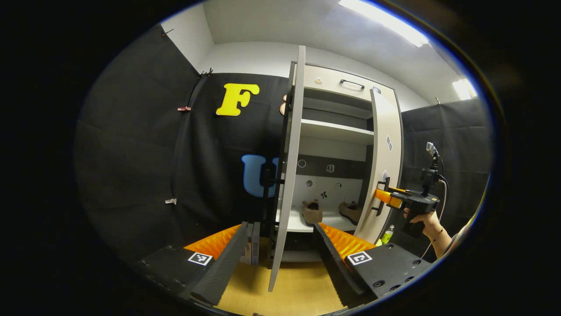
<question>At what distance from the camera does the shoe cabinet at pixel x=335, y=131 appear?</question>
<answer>55.1 centimetres</answer>
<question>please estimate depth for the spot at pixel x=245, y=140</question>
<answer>91.3 centimetres</answer>
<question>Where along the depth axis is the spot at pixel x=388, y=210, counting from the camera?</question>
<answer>43.3 centimetres</answer>
